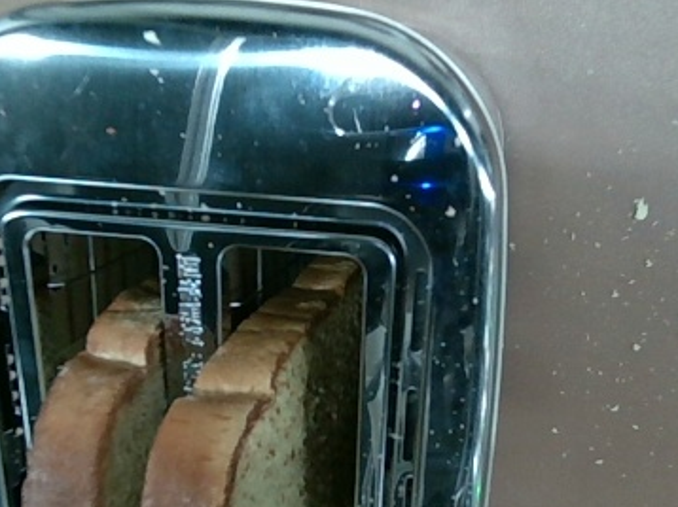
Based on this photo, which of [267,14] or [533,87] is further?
[533,87]

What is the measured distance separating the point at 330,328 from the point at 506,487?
0.224 meters

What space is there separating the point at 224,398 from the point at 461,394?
5.7 centimetres

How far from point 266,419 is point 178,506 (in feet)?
0.093

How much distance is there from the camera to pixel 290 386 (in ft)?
0.593

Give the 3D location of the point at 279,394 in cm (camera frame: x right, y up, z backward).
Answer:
(-1.4, -3.4, -17.5)

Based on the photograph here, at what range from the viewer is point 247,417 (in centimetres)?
16.2

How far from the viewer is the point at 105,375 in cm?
17.1

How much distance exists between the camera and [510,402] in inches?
14.39

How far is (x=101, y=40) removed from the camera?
0.173 m

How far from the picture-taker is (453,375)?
176mm

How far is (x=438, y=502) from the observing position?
18.5cm

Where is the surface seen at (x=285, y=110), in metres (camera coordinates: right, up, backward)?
(-0.012, 0.031, -0.167)

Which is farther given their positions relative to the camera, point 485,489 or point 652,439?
point 652,439

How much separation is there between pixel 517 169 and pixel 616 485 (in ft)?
0.563

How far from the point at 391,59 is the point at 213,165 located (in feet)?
0.154

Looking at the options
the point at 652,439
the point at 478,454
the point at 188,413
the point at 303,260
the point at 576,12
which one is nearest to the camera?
the point at 188,413

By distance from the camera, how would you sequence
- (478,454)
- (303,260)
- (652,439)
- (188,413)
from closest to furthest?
(188,413) < (478,454) < (303,260) < (652,439)

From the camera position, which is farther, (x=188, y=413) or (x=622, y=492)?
(x=622, y=492)

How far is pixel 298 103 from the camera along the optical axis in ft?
0.546

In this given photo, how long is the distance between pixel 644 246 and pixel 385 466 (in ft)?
0.675

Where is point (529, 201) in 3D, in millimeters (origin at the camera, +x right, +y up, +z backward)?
(88, 24, -341)

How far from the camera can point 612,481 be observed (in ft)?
1.197
